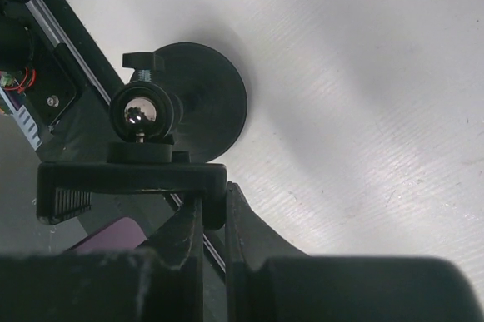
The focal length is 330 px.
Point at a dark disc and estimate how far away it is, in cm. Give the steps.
Location: (199, 76)
Endpoints: (184, 42), (220, 154)
Span in the image = √((220 − 184)² + (154 − 42)²) = 118 px
Physical span ≈ 10.9 cm
Distance = focal length × physical span ÷ span in the image = 330 × 10.9 ÷ 118 = 30.5 cm
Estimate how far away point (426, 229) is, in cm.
26.2
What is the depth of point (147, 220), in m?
0.368
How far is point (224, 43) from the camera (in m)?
0.303
